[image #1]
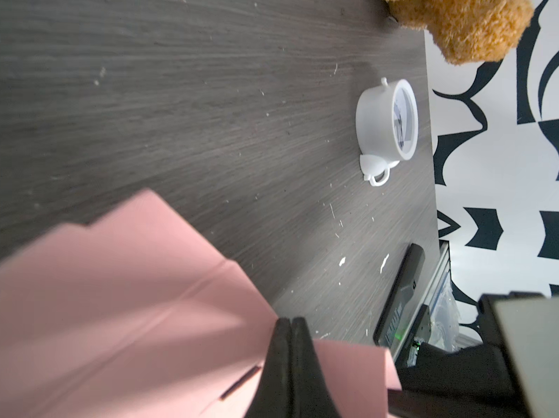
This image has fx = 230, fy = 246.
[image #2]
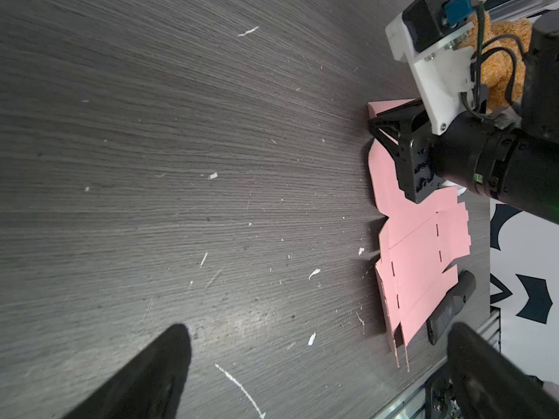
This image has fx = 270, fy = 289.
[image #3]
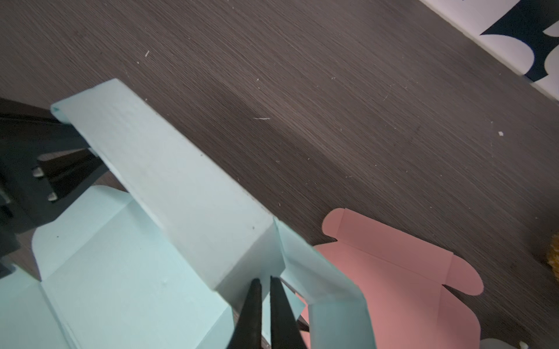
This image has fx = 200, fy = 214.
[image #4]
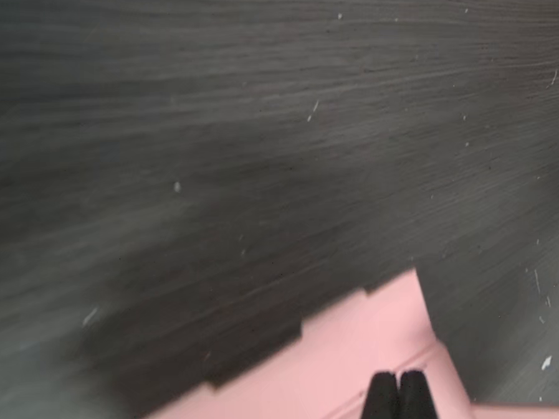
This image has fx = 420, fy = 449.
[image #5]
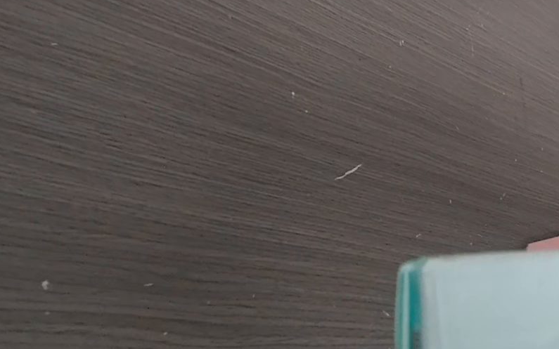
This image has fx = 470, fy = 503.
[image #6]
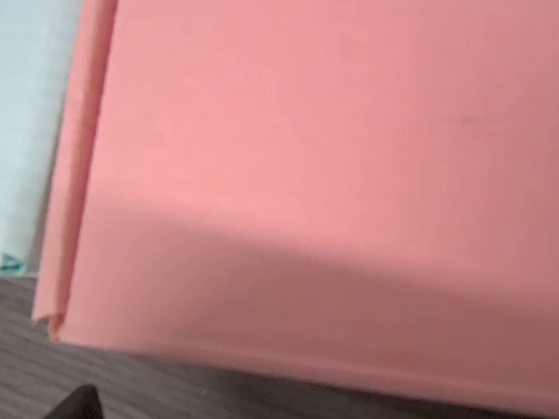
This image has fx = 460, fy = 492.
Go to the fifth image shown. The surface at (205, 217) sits 0.259 m from the camera.
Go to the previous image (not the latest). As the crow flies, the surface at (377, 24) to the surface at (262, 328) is 0.227 m.
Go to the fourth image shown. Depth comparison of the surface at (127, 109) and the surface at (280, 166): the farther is the surface at (280, 166).
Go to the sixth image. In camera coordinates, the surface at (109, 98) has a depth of 0.097 m.
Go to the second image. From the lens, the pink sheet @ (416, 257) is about 0.391 m away.
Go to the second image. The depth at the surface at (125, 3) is 0.171 m.
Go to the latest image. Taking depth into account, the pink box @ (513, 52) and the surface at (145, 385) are 0.119 m apart.
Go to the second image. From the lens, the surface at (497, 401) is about 0.067 m away.
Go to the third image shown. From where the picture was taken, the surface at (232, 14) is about 0.299 m away.
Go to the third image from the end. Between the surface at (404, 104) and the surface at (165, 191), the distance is 0.112 m.
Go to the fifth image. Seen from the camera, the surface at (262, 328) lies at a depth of 0.247 m.
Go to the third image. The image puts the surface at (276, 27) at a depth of 0.299 m.
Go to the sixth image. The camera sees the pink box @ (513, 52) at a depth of 0.072 m.
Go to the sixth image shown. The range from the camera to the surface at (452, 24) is 0.076 m.
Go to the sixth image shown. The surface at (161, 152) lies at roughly 0.092 m from the camera.
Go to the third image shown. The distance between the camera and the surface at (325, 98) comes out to 0.283 m.
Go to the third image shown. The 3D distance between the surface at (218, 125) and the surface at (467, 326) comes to 0.381 m.
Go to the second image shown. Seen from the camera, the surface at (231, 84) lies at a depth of 0.212 m.
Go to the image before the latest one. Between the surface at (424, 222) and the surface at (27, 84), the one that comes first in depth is the surface at (27, 84).
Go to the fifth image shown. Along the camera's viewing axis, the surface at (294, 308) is 0.256 m out.
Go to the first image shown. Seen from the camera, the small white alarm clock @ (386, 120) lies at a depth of 0.241 m.
